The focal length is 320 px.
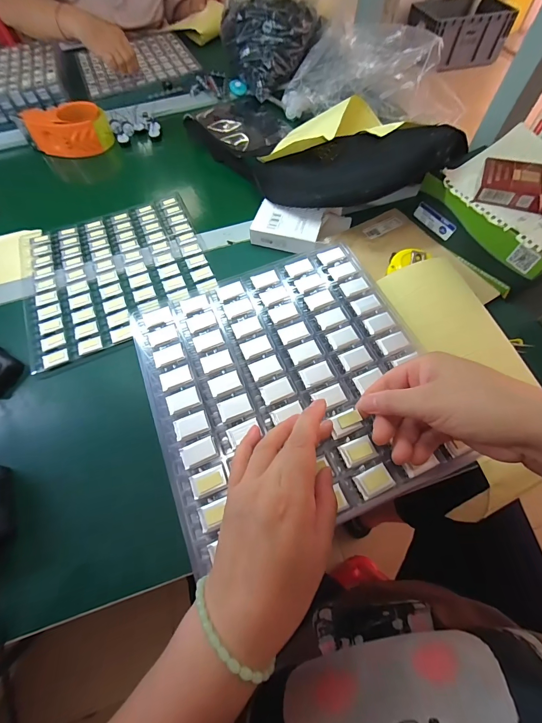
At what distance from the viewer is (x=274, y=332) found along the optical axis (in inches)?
13.20

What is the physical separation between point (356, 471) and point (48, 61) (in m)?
1.013

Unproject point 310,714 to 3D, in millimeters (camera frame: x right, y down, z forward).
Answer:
(26, 236, 218)

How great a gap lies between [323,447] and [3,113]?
3.031 feet

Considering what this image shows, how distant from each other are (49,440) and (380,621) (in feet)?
1.326

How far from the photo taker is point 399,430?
26.9 cm

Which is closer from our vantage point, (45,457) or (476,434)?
(476,434)

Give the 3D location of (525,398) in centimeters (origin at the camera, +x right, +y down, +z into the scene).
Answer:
(15.7, 2.3, 20.1)

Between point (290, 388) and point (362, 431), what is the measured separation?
0.248 feet

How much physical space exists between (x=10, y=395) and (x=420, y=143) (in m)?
0.624

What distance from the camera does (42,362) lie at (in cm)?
39.7

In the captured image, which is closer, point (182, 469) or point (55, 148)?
point (182, 469)

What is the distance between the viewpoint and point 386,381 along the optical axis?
28.2cm

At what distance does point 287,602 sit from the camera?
7.69 inches

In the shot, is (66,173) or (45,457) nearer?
(45,457)

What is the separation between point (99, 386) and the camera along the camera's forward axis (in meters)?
0.400

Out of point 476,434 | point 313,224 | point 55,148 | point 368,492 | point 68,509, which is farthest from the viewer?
point 55,148

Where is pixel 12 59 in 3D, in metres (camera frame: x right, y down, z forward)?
(-0.583, -0.682, 0.698)

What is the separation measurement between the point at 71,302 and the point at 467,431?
18.92 inches

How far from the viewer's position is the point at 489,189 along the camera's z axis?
15.21 inches

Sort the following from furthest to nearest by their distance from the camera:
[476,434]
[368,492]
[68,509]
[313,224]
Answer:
1. [313,224]
2. [68,509]
3. [368,492]
4. [476,434]

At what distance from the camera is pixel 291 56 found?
0.655 meters

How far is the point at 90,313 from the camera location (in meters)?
0.430
